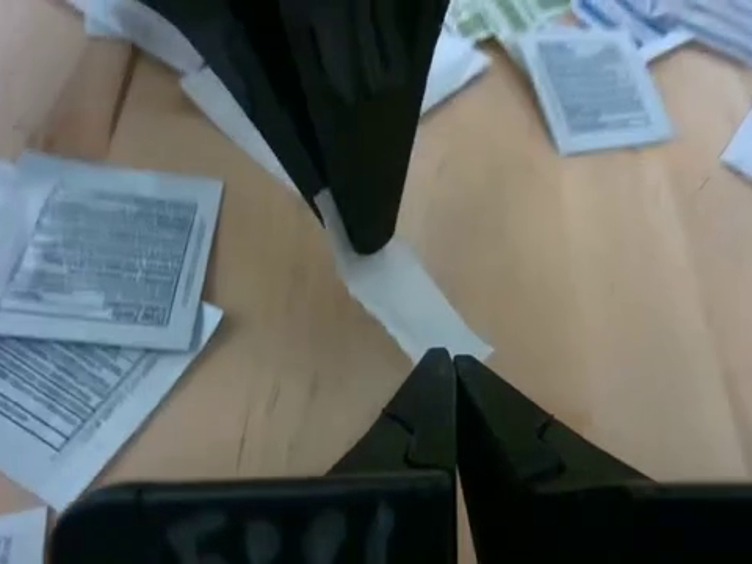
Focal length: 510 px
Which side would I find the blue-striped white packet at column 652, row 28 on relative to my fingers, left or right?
right
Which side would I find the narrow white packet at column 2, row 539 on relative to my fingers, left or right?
left
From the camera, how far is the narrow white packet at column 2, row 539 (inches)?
3.7in
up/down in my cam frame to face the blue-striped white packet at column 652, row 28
up
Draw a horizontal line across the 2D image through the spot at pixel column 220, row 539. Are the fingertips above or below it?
above
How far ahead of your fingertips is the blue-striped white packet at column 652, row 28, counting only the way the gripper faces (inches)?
5.1in
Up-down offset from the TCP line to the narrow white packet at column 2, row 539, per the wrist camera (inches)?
down by 0.9in
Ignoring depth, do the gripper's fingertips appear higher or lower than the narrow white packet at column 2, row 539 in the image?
higher
